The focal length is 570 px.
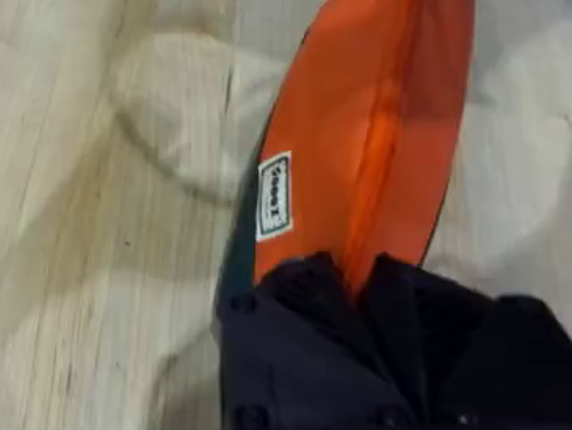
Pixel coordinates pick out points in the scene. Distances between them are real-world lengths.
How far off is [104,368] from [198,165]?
0.365 feet

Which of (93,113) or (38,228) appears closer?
(38,228)

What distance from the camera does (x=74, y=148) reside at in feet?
0.899

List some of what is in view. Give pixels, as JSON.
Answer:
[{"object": "orange bag", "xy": [364, 110]}]

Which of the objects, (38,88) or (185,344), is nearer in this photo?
(185,344)

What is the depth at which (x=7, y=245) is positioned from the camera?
243 millimetres

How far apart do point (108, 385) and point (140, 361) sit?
1.6 centimetres

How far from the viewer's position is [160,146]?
28.8cm

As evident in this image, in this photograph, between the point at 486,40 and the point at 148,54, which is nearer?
the point at 148,54

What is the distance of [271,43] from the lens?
0.340m

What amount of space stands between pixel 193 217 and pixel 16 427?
121mm

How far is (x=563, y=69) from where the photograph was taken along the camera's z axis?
0.397 metres

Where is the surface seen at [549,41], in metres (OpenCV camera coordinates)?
(0.172, -0.114, 0.406)

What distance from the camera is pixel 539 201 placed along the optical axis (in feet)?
1.115

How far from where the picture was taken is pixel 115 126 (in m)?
0.286

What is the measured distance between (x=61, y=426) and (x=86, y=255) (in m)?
0.074

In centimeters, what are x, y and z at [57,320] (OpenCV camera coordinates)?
(-9.8, 4.6, 23.5)

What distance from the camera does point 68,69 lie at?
0.294 meters
